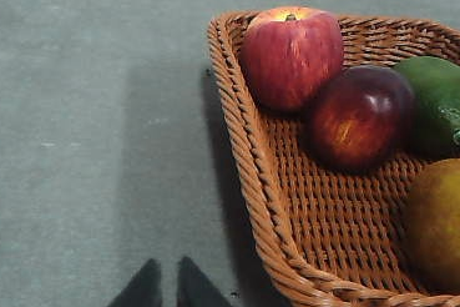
- With zero at the image's left edge, would a horizontal ruler reading at the dark red fruit at (x=358, y=116) exceed one at the small green fruit at (x=441, y=104)?
Options: yes | no
- no
- If the small green fruit at (x=441, y=104) were slid sideways to the nearer side edge of the photo, which edge would it reach, right or left?
Options: left | right
- right
- If the camera turned away from the dark red fruit at (x=358, y=116) by mistake, from which edge of the view would the dark red fruit at (x=358, y=116) leave, right or left?
Options: left | right
- right
